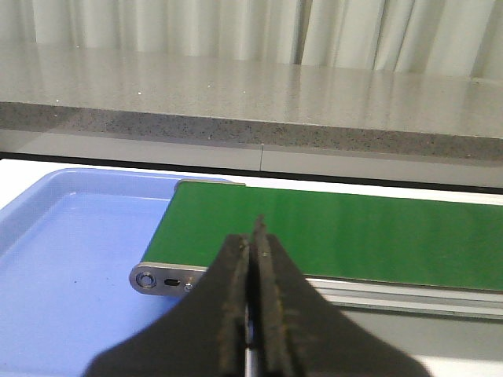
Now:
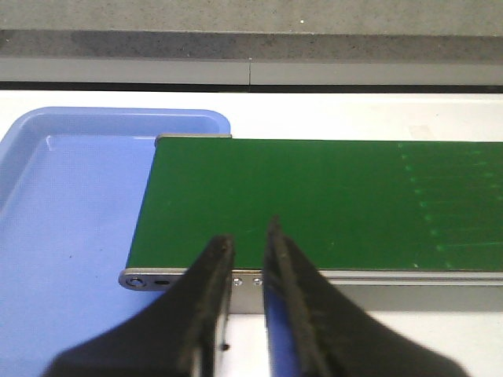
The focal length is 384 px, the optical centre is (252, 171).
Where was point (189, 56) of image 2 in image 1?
[209, 138]
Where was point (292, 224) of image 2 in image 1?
[303, 244]
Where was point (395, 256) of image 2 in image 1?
[406, 273]
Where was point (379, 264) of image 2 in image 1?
[391, 277]
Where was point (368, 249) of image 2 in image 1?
[378, 266]
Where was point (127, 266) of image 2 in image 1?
[141, 261]
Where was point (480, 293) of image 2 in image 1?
[500, 341]
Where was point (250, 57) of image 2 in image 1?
[262, 143]
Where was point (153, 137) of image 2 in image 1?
[169, 199]
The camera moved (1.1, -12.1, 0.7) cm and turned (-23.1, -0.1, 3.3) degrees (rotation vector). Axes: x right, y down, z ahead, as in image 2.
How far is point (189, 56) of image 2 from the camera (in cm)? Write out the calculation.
In image 1: (209, 138)
Lens distortion: small
Corrected for the turn = (209, 138) rotated by (23.1, 0.1, -3.3) degrees = (197, -30)
Disparity in y = -30 - 56 = -86 px
Pixels from centre = -30 - 171 = -201 px
Depth = (focal length * move down - pixels from centre * move ahead) / disparity = (384 * (-12.1) - (-201) * 0.7) / (-86) = (-4646.4 - (-140.7)) / (-86) = -4505.7 / (-86) = 52.4 cm
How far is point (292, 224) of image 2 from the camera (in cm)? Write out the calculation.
In image 1: (303, 244)
Lens distortion: small
Corrected for the turn = (303, 244) rotated by (23.1, 0.1, -3.3) degrees = (304, 84)
Disparity in y = 84 - 224 = -140 px
Pixels from centre = 84 - 171 = -87 px
Depth = (focal length * move down - pixels from centre * move ahead) / disparity = (384 * (-12.1) - (-87) * 0.7) / (-140) = (-4646.4 - (-60.9)) / (-140) = -4585.5 / (-140) = 32.8 cm
